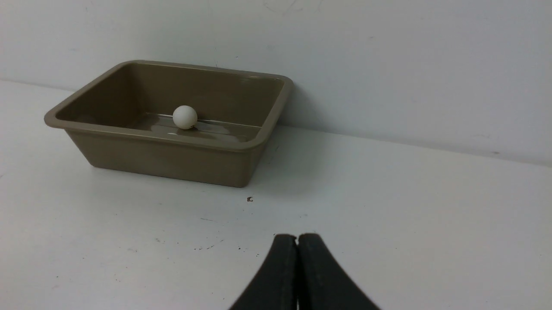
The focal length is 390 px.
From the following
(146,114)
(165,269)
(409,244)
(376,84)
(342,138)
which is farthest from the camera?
(146,114)

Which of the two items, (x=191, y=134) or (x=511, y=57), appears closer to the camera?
(x=511, y=57)

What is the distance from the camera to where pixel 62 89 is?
79.2cm

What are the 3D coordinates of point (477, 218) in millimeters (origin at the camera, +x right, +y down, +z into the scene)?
(248, 72, 506)

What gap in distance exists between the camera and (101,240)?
46.6 cm

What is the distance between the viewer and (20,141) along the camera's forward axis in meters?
0.64

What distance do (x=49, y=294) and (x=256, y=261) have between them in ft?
0.71

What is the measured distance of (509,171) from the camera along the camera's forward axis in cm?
59.1

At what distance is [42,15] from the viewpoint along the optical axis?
0.70 metres

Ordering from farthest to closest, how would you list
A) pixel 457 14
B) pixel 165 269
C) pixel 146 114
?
pixel 146 114, pixel 457 14, pixel 165 269

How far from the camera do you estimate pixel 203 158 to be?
1.661 ft

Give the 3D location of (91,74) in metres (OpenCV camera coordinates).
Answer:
(-0.370, -0.168, 0.755)

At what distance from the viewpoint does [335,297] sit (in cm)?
8.0

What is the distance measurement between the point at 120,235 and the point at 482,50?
0.53m

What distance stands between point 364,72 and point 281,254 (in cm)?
54.5

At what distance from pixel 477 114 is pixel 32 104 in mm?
779

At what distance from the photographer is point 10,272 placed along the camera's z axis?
0.43m

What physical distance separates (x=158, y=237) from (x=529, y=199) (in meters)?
0.49

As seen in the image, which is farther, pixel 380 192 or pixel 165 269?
pixel 380 192

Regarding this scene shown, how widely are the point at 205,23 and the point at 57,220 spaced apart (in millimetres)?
362

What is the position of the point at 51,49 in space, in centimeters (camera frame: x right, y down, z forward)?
(-44.3, -21.4, 74.6)

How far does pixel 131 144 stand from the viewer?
519 millimetres

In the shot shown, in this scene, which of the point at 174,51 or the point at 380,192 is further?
the point at 174,51
